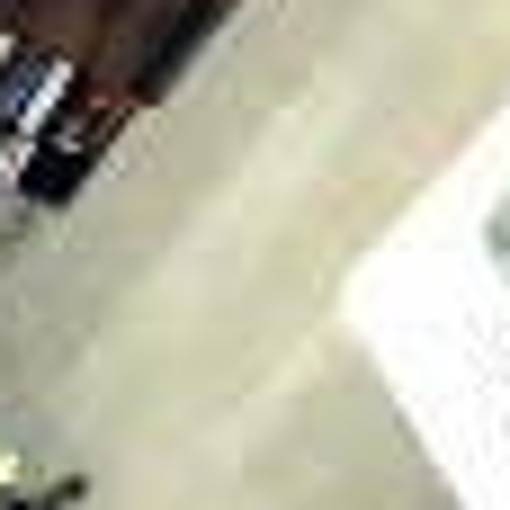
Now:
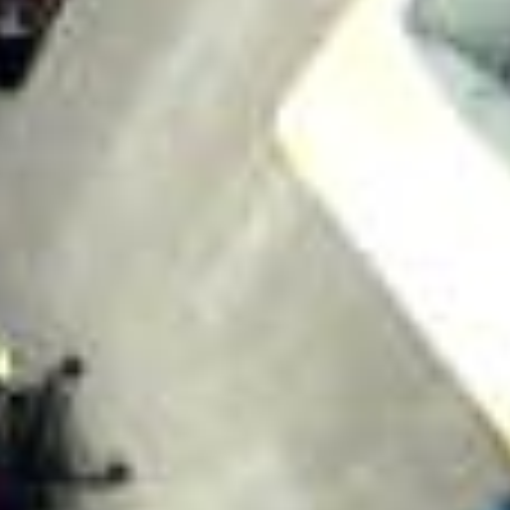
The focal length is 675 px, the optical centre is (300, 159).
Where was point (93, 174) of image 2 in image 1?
[130, 298]
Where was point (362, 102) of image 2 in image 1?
[426, 279]
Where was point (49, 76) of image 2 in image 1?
[96, 197]
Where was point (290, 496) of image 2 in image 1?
out of view
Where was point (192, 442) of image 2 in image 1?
out of view
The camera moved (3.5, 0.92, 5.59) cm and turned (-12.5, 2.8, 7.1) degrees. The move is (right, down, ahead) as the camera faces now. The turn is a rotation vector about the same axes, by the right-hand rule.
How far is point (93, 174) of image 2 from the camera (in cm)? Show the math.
Same point in image 1: (130, 298)
Lens distortion: too large to triangulate
Depth by eye ≈ 217.8 cm
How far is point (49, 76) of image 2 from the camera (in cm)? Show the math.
Same point in image 1: (96, 197)
Lens distortion: too large to triangulate
Depth by eye ≈ 248.4 cm
